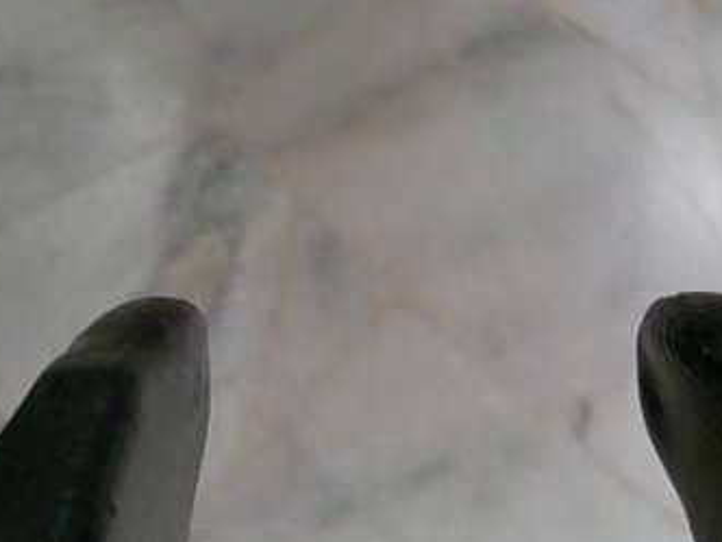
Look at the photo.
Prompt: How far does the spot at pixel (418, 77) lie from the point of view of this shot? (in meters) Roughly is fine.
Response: 0.86 m

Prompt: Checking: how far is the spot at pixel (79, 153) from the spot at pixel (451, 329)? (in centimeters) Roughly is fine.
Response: 39 cm

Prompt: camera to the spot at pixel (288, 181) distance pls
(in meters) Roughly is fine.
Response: 0.83 m

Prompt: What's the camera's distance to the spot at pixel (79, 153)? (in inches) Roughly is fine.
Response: 33 in

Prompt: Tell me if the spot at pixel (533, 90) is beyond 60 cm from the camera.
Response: yes

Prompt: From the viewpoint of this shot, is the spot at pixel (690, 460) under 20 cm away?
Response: yes

